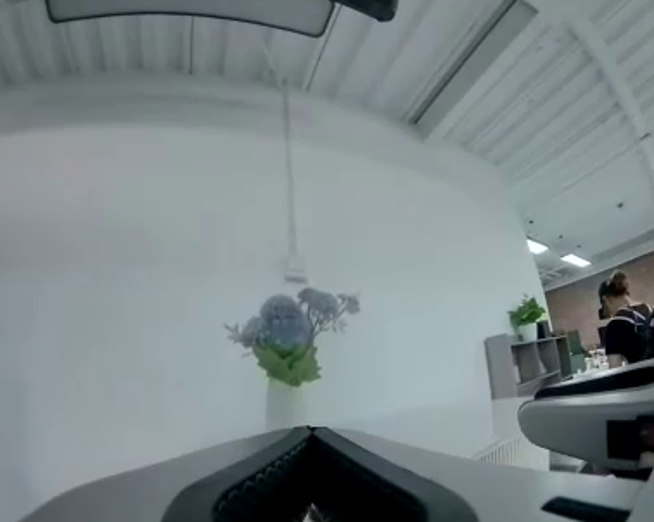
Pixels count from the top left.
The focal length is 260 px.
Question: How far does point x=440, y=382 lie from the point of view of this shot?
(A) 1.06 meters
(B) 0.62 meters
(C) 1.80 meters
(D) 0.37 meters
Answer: (A)

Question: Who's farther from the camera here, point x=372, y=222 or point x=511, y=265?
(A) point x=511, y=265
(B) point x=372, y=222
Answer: (A)

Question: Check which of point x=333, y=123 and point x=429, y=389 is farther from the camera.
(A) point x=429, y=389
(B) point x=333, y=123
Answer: (B)

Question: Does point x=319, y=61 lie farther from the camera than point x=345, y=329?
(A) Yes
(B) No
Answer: (A)

